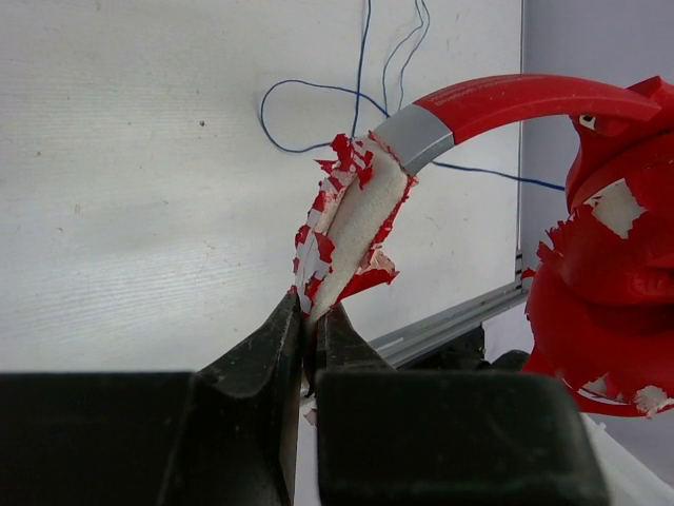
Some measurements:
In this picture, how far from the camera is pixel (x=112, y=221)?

12.9 in.

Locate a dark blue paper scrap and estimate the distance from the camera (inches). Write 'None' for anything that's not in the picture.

None

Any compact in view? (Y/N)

N.

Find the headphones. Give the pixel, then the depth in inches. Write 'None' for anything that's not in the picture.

(x=495, y=105), 4.0 in

